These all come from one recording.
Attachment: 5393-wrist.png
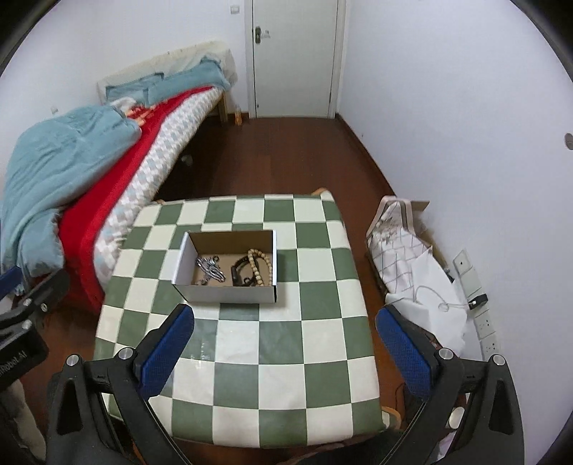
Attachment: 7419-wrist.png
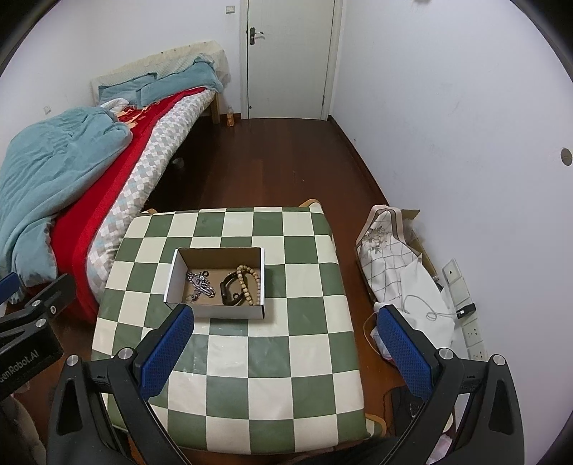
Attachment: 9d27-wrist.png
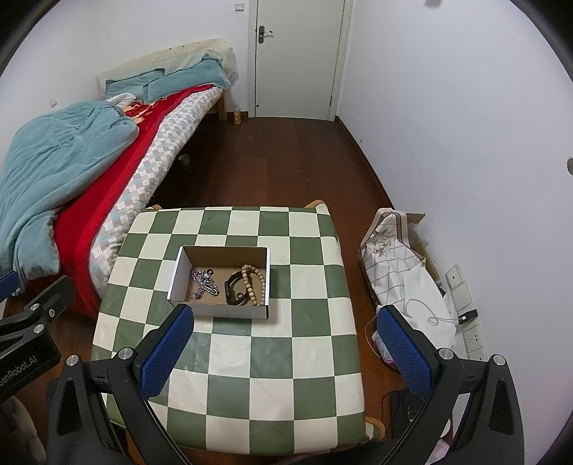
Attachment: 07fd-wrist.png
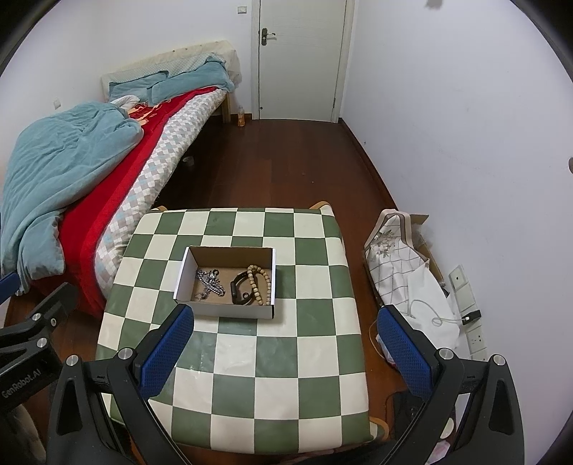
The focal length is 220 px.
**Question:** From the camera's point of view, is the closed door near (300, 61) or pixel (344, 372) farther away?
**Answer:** closed door near (300, 61)

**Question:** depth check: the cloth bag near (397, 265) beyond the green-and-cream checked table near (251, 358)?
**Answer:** yes

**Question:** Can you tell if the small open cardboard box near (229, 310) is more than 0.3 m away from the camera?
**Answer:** yes

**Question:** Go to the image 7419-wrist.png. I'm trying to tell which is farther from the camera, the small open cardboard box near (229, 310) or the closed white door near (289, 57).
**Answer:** closed white door

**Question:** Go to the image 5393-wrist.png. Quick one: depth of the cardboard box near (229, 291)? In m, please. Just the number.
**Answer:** 0.357

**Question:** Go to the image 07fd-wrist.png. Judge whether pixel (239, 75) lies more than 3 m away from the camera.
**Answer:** no

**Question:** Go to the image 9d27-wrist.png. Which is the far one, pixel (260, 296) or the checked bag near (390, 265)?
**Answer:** checked bag near (390, 265)

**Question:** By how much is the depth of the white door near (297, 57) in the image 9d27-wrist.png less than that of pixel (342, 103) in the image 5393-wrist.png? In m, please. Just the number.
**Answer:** 0.304

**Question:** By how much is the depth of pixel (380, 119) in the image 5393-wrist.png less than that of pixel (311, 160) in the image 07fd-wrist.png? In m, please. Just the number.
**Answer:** 0.387

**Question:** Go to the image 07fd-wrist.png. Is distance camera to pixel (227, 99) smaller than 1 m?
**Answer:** no

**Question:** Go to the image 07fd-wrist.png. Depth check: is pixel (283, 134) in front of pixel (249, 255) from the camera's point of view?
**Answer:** no

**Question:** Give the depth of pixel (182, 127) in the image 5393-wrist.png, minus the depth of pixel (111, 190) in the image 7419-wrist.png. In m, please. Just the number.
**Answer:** 0.385

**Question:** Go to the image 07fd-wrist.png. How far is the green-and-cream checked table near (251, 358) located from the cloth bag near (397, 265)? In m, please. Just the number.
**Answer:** 0.672

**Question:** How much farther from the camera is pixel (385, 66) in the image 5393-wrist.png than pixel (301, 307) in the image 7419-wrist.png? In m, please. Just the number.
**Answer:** 0.534

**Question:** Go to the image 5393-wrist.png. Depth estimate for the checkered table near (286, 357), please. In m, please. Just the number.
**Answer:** 0.338

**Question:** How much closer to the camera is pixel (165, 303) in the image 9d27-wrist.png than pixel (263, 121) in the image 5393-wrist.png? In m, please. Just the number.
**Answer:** 1.634

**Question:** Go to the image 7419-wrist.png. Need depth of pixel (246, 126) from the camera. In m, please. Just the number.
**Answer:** 1.970

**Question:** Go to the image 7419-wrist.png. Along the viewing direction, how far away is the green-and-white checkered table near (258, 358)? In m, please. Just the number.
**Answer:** 0.358

